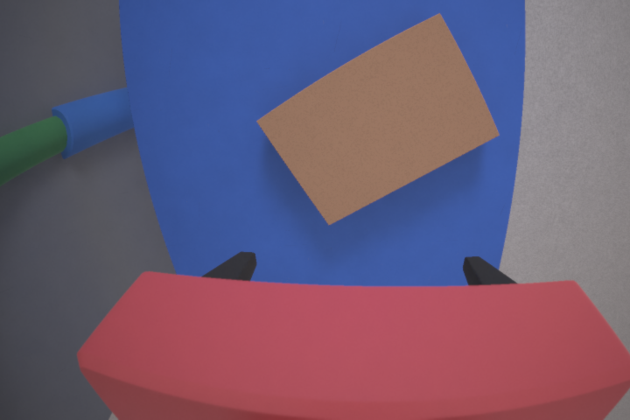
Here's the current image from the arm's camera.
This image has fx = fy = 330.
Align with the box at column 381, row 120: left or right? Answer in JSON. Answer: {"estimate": "right"}
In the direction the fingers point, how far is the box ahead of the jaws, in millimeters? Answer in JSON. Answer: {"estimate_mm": 234}
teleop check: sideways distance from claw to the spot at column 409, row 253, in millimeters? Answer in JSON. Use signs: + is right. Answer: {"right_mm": 69}
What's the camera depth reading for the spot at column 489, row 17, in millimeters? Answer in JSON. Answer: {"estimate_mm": 324}
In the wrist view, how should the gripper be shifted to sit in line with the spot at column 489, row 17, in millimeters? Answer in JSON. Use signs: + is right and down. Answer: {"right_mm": 151, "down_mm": -149}
